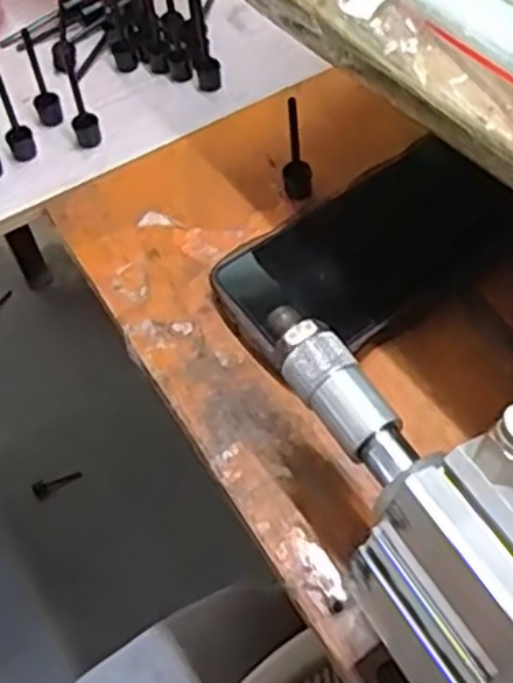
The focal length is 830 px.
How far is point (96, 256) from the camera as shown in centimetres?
42.2

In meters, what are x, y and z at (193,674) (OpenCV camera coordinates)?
(-0.037, 0.193, 0.528)

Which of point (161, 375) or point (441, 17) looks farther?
point (161, 375)

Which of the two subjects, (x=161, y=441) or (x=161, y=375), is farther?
(x=161, y=441)

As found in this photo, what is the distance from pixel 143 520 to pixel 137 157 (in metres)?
0.719

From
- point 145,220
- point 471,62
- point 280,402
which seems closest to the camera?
point 471,62

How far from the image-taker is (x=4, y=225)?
1.462 ft

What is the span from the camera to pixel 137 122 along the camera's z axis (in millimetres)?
487

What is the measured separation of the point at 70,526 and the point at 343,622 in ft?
2.787

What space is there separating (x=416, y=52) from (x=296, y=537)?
0.190 metres

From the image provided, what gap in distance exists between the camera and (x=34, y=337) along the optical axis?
1294 millimetres

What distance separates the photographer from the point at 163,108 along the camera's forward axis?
1.602 ft

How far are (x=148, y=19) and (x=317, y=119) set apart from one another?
150 millimetres

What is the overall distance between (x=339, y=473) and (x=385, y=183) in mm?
154

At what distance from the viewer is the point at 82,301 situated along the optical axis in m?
1.324

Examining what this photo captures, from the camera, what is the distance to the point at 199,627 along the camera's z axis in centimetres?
56.1

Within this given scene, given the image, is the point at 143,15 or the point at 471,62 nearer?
the point at 471,62

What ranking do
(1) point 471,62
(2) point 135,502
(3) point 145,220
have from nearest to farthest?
(1) point 471,62, (3) point 145,220, (2) point 135,502

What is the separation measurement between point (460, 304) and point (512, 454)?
0.471ft

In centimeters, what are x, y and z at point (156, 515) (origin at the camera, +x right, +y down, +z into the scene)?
(-12.6, 21.6, 110.1)

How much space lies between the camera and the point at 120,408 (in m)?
1.193

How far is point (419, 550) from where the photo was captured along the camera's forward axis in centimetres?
24.4

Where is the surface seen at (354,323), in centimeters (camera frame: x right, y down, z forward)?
(4.4, -0.9, 37.3)
